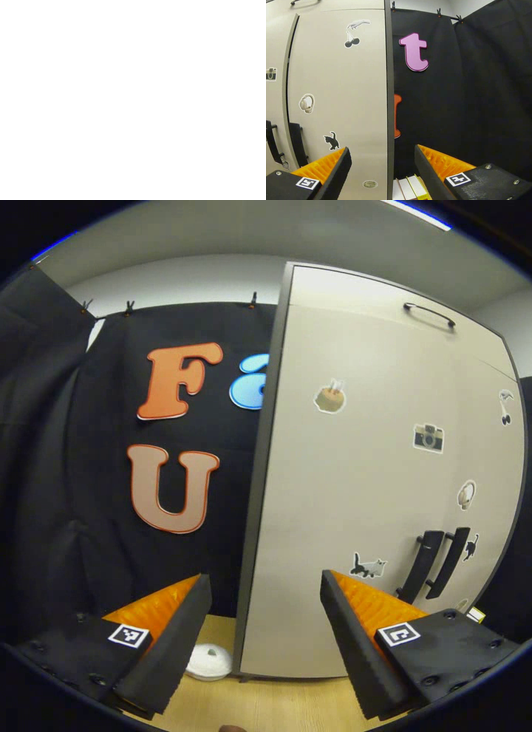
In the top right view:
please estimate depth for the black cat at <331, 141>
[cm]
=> 28.1
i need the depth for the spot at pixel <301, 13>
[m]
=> 0.250
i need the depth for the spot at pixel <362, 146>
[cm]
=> 30.4
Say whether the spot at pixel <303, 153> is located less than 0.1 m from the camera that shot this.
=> No.
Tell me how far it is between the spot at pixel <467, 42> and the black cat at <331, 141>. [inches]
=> 51.3
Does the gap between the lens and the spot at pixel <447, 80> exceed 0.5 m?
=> Yes.
